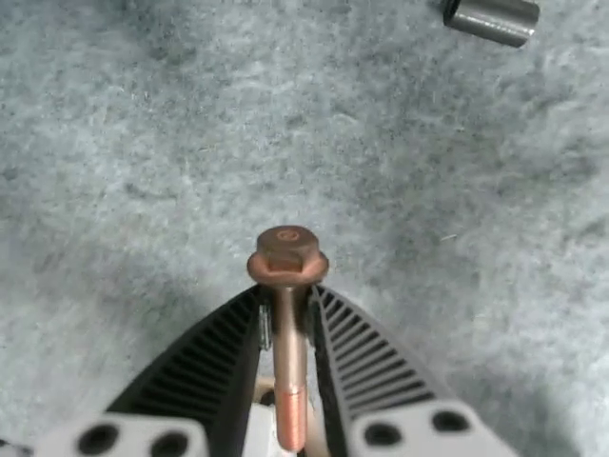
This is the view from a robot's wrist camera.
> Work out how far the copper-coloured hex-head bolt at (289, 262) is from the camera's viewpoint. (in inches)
Roughly 4.5 in
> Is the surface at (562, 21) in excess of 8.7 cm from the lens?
Yes
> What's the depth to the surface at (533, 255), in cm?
Roughly 22.4 cm
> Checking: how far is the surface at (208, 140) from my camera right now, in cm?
Roughly 20.3 cm
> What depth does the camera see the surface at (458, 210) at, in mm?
Roughly 216 mm
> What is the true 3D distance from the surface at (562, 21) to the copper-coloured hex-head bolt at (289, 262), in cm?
Roughly 17.0 cm
